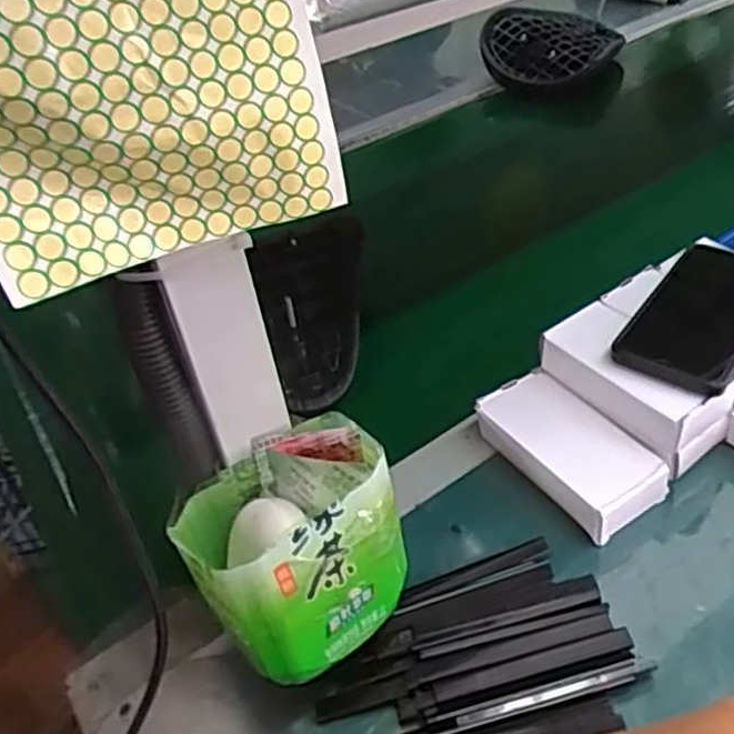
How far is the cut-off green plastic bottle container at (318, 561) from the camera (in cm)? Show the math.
Opposite edges: (203, 599), (386, 458)
Real size ≈ 12.3 cm
Apparent size = sqrt((386 - 203)^2 + (599 - 458)^2) = 231 px
Focal length ≈ 760 px
Distance from the camera = focal length * real size / apparent size = 760 * 12.3 / 231 = 40.5 cm
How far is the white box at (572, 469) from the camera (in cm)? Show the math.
Opposite edges: (504, 386), (641, 516)
Real size ≈ 13.1 cm
Apparent size = sqrt((641 - 504)^2 + (516 - 386)^2) = 189 px
Distance from the camera = focal length * real size / apparent size = 760 * 13.1 / 189 = 52.7 cm
